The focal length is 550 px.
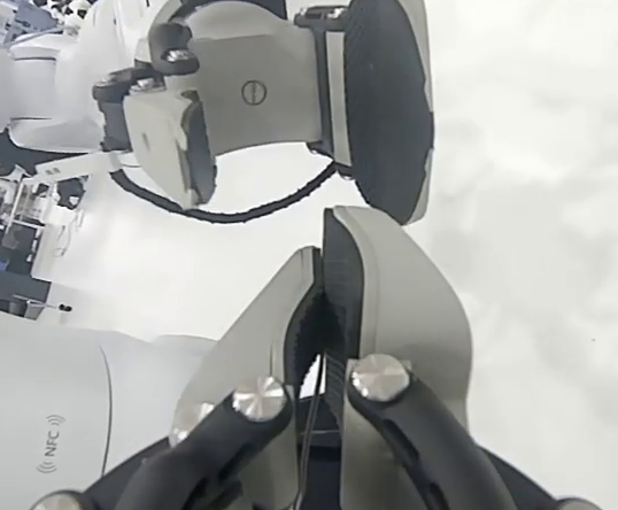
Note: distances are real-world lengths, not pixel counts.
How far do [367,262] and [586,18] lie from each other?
0.972 feet

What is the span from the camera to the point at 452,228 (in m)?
0.365

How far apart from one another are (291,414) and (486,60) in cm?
36.1

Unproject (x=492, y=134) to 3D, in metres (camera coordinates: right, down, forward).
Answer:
(0.122, -0.078, 0.359)

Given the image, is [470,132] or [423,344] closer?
[423,344]

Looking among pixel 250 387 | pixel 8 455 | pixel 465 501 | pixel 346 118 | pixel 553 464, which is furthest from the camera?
pixel 8 455

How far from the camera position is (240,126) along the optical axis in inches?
7.43

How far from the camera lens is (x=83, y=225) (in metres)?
4.744

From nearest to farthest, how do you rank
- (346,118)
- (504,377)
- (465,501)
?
(465,501) < (346,118) < (504,377)

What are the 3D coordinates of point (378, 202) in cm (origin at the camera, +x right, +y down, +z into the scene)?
(2.6, -1.8, 19.3)

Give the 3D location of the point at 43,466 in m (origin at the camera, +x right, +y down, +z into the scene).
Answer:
(-0.176, 0.142, 0.362)

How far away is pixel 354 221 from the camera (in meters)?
0.120

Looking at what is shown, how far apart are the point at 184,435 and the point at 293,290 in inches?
1.72

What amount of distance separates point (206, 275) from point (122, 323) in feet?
3.302

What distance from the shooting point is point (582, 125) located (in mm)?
303

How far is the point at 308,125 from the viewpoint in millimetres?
195

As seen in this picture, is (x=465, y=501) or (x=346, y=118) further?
(x=346, y=118)

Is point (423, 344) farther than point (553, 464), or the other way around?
point (553, 464)

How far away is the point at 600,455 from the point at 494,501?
0.214 m

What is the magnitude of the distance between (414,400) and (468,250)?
27.7 cm

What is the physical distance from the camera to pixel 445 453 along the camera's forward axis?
0.248 ft

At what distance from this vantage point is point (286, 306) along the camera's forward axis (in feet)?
0.374

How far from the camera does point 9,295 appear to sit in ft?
13.905
